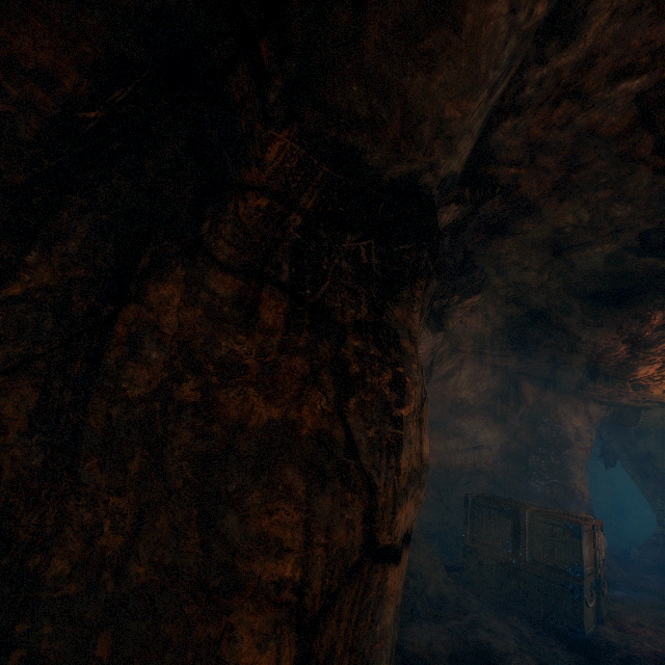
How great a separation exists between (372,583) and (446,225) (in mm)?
3570

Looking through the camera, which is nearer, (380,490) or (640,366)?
(380,490)

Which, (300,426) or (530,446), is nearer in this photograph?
(300,426)

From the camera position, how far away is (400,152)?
8.46 ft

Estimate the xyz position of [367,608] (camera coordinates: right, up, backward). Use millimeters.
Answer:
(205, -1628, -1962)

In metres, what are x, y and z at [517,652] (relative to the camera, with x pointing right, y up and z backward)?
(2.55, -4.39, -4.57)

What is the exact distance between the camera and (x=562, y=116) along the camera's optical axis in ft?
9.25

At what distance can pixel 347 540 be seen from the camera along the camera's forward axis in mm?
1937

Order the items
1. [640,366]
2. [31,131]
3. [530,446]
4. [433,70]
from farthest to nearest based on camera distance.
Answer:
[530,446], [640,366], [31,131], [433,70]

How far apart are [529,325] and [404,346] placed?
5129mm

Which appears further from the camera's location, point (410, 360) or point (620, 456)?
point (620, 456)

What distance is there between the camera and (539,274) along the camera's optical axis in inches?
196

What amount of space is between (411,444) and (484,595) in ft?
20.4

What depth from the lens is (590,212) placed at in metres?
3.72

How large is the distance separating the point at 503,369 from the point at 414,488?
343 inches

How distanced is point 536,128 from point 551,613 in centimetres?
738

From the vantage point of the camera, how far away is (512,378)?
401 inches

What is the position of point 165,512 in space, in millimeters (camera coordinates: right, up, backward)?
(-1003, -1084, -2000)

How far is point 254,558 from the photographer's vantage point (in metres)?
1.83

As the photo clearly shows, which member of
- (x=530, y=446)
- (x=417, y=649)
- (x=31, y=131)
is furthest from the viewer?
(x=530, y=446)

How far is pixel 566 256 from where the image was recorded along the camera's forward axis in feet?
14.6

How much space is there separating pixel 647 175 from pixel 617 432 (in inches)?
604

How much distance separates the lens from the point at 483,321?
6.83m
